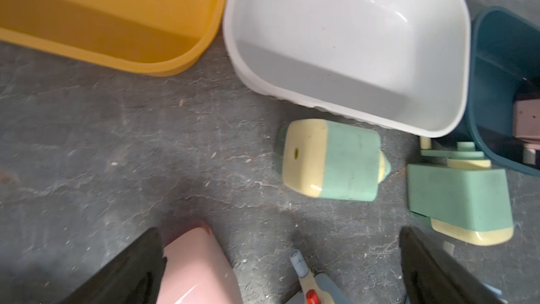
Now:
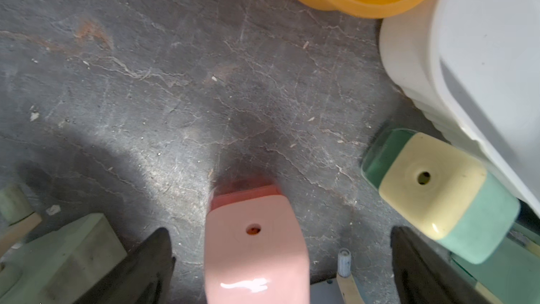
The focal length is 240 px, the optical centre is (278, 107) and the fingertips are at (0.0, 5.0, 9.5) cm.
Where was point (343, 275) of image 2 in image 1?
[302, 275]
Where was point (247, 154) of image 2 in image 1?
[170, 211]
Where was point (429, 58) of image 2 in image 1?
[239, 70]
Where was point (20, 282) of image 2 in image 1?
out of view
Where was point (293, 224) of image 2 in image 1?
[199, 243]
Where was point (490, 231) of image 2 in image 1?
[362, 166]
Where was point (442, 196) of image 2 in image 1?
[303, 160]
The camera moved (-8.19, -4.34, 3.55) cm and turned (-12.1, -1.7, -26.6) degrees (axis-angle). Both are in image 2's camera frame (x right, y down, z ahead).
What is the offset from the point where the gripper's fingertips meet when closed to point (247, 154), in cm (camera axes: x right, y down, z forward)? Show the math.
In image 1: (170, 211)
Lens distortion: small
Without the rotation = (170, 211) rotated by (12.1, 1.7, 26.6) degrees = (161, 103)
Shift in x = 161 - 247 = -86 px
Pixels from centre = 161 - 278 = -117 px
Depth = (focal length * move right - pixels from centre * move ahead) / shift = (240 * (-8.19) - (-117) * 3.55) / (-86) = (-1965.6 - (-415.35)) / (-86) = -1550.25 / (-86) = 18.0 cm
Right of the camera: about -2.3 cm
Down from the camera: about 3.3 cm
Offset = (right, down, depth) - fingertips = (-2.3, 3.3, 18.0) - (0.0, 5.0, 9.5) = (-2.3, -1.7, 8.5) cm
Would the fingertips close on that exact spot? no
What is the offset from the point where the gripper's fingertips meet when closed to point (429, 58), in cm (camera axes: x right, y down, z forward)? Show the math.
In image 1: (239, 70)
Lens distortion: small
Without the rotation = (239, 70) rotated by (12.1, 1.7, 26.6) degrees = (278, 4)
Shift in x = 278 - 429 = -151 px
Pixels from centre = 278 - 278 = 0 px
Depth = (focal length * move right - pixels from centre * move ahead) / shift = (240 * (-8.19) - 0 * 3.55) / (-151) = (-1965.6 - 0) / (-151) = -1965.6 / (-151) = 13.0 cm
Right of the camera: about 8.2 cm
Down from the camera: about -2.5 cm
Offset = (right, down, depth) - fingertips = (8.2, -2.5, 13.0) - (0.0, 5.0, 9.5) = (8.2, -7.5, 3.5) cm
Would the fingertips close on that exact spot? no
